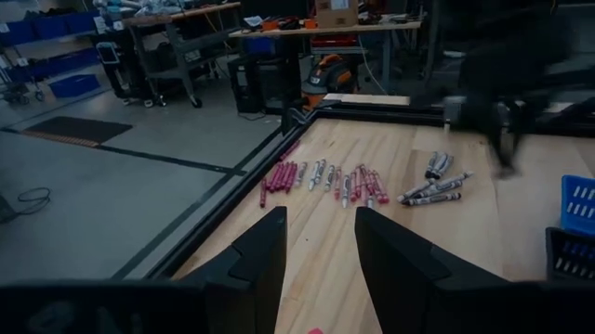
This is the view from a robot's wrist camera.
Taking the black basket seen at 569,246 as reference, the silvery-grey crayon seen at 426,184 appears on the left side in the photo.
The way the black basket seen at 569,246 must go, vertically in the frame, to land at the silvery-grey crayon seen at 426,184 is up.
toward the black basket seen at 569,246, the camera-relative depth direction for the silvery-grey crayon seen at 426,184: closer
